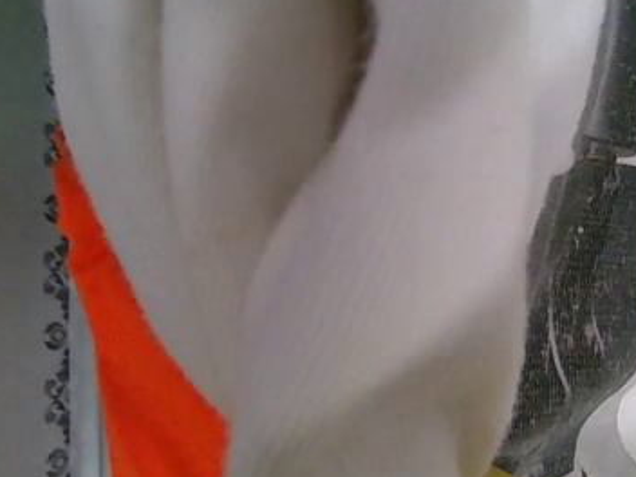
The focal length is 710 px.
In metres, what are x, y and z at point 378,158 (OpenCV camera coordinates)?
(0.005, -0.007, 0.063)

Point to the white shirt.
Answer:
(414, 259)

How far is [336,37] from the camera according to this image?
0.07m

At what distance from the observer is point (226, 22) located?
0.219 ft

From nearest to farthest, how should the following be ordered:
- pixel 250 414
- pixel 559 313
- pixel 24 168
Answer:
pixel 250 414, pixel 559 313, pixel 24 168

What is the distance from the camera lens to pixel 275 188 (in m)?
0.07

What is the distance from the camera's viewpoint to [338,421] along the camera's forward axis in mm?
59

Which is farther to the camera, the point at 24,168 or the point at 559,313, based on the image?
the point at 24,168

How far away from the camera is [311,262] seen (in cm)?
6.2

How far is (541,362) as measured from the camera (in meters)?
0.10

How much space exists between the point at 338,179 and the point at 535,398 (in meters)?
0.05

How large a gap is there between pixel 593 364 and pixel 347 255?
2.34 inches

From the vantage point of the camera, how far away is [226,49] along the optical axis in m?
0.07

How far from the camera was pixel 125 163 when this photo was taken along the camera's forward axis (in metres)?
0.08

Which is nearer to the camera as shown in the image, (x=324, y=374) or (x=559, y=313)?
(x=324, y=374)

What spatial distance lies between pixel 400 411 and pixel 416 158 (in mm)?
22

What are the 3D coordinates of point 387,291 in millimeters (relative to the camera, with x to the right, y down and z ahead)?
(6, 5, 62)
